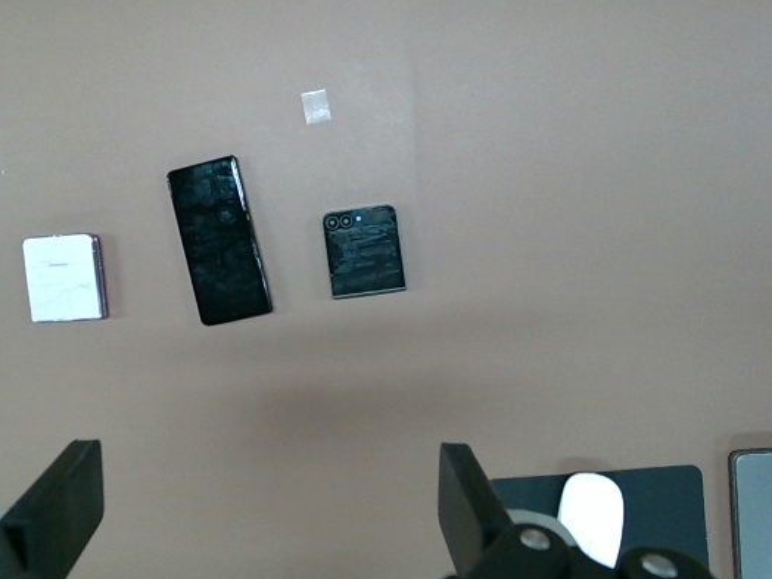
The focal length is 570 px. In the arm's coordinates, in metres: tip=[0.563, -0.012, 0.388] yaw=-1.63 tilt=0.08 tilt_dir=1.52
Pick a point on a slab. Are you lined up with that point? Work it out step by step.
Slab: pixel (217, 240)
Where the gripper would land: (332, 268)
Error right in the image ≈ -0.112 m
Error up in the image ≈ 0.028 m
Image right, in the arm's axes = (cos(yaw), sin(yaw)) = (cos(-1.63), sin(-1.63)) = (-0.059, -0.998)
Image up, in the arm's axes = (-sin(yaw), cos(yaw)) = (0.998, -0.059)
Move = error right × image right + error up × image up = -0.112 × (-0.059, -0.998) + 0.028 × (0.998, -0.059) = (0.035, 0.110) m
Target = tip + move = (0.563, -0.012) + (0.035, 0.110) = (0.598, 0.098) m
Distance to move = √(0.035² + 0.110²) = 0.115 m
Lined up (within 0.02 m)? 0.115 ≥ 0.02, so no
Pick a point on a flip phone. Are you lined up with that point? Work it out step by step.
Flip phone: pixel (363, 252)
Where the gripper would land: (332, 268)
Error right in the image ≈ 0.030 m
Error up in the image ≈ 0.016 m
Image right, in the arm's axes = (cos(yaw), sin(yaw)) = (cos(-1.63), sin(-1.63)) = (-0.059, -0.998)
Image up, in the arm's axes = (-sin(yaw), cos(yaw)) = (0.998, -0.059)
Move = error right × image right + error up × image up = 0.030 × (-0.059, -0.998) + 0.016 × (0.998, -0.059) = (0.014, -0.031) m
Target = tip + move = (0.563, -0.012) + (0.014, -0.031) = (0.577, -0.043) m
Distance to move = √(0.014² + (-0.031)²) = 0.034 m
Lined up (within 0.02 m)? 0.034 ≥ 0.02, so no
